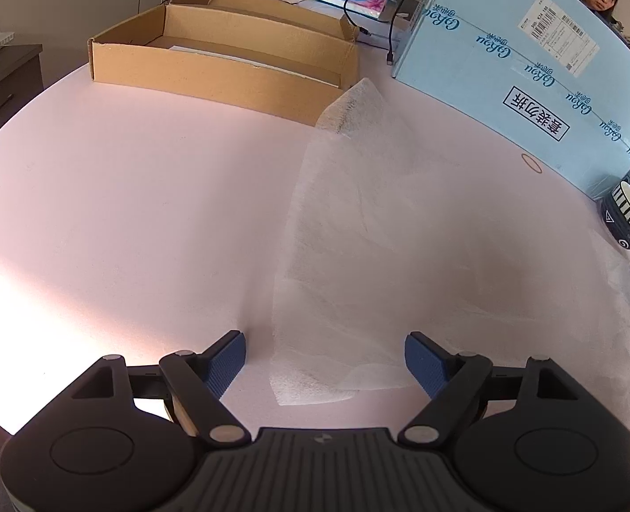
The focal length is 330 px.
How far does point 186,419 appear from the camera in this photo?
6.8 cm

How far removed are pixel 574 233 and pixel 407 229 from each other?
1.009 feet

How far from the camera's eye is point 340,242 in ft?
0.725

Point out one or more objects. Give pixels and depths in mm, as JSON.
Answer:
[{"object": "pink table", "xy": [123, 218], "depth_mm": 183}, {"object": "open cardboard box", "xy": [225, 63], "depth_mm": 247}, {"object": "thin white translucent shopping bag", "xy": [393, 245], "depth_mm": 234}]

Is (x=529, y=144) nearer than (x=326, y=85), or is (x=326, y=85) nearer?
(x=326, y=85)

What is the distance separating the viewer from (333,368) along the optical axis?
0.553 ft

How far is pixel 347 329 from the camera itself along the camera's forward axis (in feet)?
0.604

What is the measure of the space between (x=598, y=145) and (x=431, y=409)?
0.616 metres

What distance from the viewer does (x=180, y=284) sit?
171mm

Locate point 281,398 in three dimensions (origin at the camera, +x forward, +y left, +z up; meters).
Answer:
(0.152, 0.017, -0.070)

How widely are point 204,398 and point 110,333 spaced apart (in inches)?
4.16

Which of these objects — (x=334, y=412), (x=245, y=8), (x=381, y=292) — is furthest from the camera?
(x=245, y=8)

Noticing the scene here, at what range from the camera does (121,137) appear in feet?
0.729

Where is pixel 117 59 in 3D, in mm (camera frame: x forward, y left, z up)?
(238, 193, 190)

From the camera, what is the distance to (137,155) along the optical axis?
0.708ft

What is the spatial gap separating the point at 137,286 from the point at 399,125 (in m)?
0.317

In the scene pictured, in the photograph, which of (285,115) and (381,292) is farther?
(285,115)

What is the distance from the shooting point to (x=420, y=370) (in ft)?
0.396
